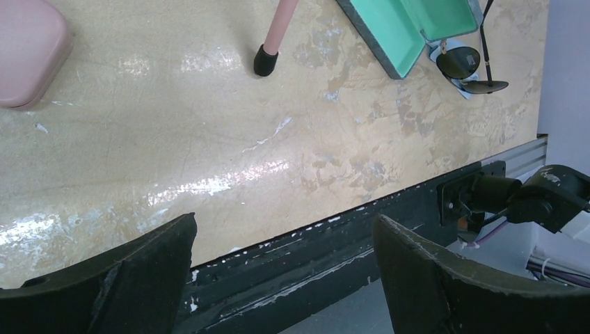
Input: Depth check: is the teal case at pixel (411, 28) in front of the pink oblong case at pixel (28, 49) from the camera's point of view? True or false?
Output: False.
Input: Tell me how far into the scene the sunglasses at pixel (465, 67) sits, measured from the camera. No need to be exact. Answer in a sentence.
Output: The estimated depth of the sunglasses at pixel (465, 67) from the camera is 16 inches.
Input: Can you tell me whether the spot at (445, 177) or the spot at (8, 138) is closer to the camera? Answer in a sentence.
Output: Out of the spot at (445, 177) and the spot at (8, 138), closest to the camera is the spot at (8, 138).
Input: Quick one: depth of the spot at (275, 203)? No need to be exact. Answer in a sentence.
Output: The picture puts the spot at (275, 203) at a depth of 13 inches.
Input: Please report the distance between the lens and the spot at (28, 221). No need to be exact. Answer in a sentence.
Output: Looking through the camera, the spot at (28, 221) is about 8 inches away.
